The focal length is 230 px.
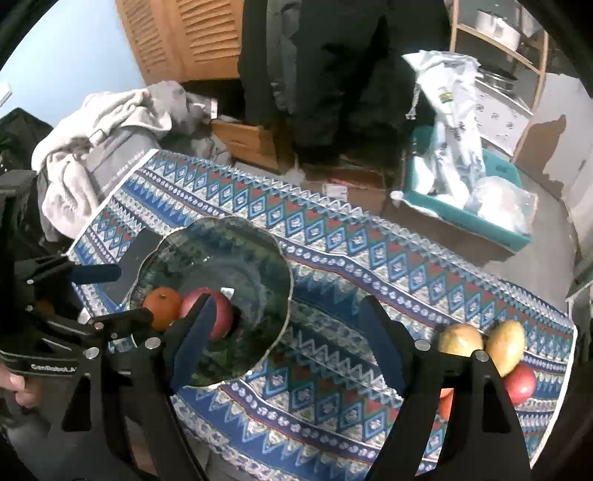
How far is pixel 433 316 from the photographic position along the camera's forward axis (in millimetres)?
256

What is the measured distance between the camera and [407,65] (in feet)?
1.012

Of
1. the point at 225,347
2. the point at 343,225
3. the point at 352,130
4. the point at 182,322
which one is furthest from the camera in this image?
the point at 352,130

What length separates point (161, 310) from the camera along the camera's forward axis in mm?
259

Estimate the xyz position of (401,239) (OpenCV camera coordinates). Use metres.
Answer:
(0.166, 0.000, 0.301)

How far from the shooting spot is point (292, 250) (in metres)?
0.336

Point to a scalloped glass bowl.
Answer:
(287,296)

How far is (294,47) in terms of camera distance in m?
0.355

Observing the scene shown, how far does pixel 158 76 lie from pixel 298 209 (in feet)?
3.242

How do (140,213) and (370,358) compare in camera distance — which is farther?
(140,213)

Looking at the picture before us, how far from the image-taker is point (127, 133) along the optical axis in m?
0.439

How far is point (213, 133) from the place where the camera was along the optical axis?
883 mm

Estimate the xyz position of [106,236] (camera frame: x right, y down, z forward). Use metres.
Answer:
(-0.404, -0.007, 0.396)

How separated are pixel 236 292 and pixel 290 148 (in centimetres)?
69.1

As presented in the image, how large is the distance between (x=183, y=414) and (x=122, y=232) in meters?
0.379

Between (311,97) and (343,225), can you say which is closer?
(343,225)

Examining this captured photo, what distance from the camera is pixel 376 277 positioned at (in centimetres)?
28.3

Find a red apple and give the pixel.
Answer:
(523, 383)

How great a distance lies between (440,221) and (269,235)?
0.359 meters
